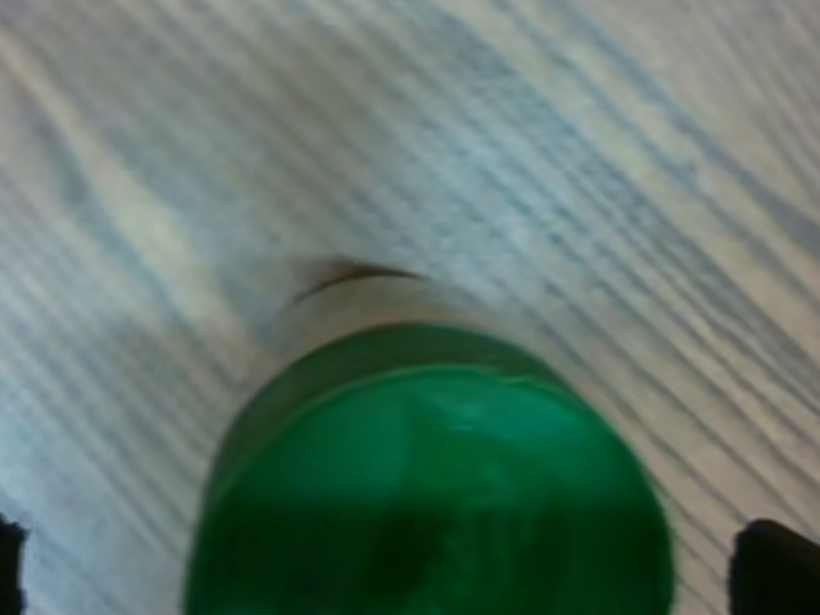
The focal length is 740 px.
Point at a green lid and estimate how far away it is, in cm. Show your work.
Pixel: (432, 559)
Edges: (203, 510), (659, 510)
Span in the image = 659 - 203 = 456 px
Actual span: about 5.7 cm
Depth = focal length * actual span / span in the image = 740 * 5.7 / 456 = 9.2 cm
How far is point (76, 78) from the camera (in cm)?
16.1
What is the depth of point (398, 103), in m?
0.170
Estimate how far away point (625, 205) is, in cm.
17.9
